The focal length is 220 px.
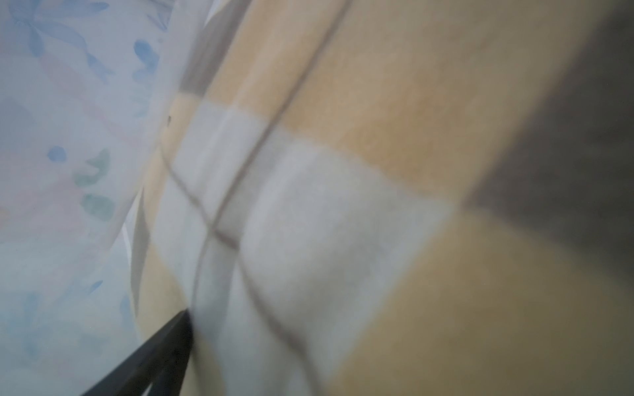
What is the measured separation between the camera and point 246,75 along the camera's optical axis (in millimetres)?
84

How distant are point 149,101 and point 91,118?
115 millimetres

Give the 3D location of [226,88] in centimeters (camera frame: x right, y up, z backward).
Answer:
(-3.2, 4.2, -9.2)

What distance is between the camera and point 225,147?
0.081m

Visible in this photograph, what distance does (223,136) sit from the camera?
8.4 centimetres

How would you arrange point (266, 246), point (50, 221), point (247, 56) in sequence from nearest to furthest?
point (266, 246)
point (247, 56)
point (50, 221)

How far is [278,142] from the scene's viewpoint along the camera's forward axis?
0.066 meters

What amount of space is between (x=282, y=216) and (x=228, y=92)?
0.060 meters

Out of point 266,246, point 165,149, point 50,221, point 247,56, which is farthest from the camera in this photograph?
point 50,221

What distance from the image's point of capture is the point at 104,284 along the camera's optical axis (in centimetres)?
48.6

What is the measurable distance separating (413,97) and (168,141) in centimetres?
12.4

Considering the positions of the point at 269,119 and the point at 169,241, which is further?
the point at 169,241

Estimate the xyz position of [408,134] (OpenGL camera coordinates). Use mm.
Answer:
(22, 13, -47)

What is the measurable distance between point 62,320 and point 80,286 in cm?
6.6

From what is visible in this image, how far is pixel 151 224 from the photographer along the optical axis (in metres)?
0.118

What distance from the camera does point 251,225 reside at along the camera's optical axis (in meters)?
0.068

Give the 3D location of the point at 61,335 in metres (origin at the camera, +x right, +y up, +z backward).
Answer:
(-0.493, -0.261, -0.451)

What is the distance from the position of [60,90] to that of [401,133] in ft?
2.174

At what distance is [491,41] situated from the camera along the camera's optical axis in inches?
1.73

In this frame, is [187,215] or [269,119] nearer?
[269,119]

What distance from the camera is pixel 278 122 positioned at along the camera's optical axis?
2.66 inches

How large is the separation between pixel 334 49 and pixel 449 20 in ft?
0.089

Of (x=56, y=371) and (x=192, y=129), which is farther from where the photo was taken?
(x=56, y=371)
